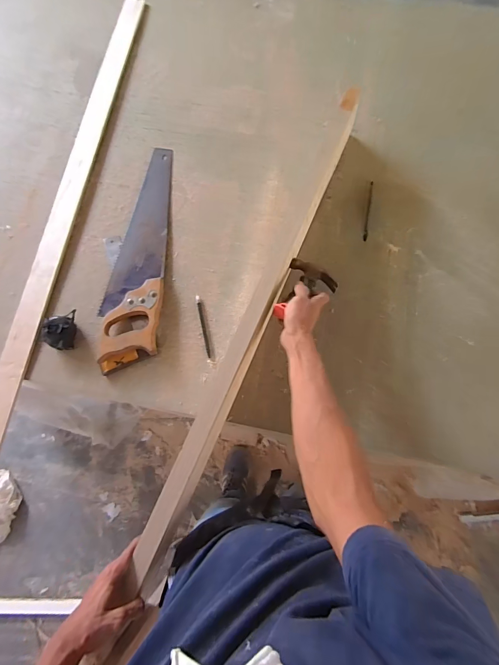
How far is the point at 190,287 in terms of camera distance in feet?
2.37

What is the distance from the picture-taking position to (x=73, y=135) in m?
0.83

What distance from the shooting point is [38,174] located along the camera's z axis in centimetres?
81.6

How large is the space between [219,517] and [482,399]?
0.55m

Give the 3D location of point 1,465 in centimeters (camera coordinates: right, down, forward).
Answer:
(-98.2, 52.8, 131.7)

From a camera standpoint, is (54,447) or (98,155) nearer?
(98,155)

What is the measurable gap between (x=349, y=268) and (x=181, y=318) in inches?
14.85

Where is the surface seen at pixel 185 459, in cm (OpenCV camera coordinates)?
(-10.0, 19.8, 52.0)

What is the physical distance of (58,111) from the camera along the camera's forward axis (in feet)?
2.75

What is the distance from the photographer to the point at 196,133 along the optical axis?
834 mm

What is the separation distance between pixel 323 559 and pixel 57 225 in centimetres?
81.4

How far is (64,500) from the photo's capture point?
1.32 metres

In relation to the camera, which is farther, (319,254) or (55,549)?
(55,549)

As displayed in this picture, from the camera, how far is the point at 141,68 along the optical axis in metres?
0.86

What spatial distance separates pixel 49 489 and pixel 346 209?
1480 millimetres

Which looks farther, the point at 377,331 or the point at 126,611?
the point at 377,331

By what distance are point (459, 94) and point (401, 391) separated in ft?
2.86

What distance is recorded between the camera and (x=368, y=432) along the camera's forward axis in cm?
61.9

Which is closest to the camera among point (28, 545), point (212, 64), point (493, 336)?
point (493, 336)

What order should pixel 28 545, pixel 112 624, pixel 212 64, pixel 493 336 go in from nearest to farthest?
pixel 112 624 → pixel 493 336 → pixel 212 64 → pixel 28 545

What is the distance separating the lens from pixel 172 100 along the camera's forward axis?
2.788ft

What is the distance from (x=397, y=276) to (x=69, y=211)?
2.450 feet

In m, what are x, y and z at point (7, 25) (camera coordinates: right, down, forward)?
(-0.663, -0.841, 0.913)
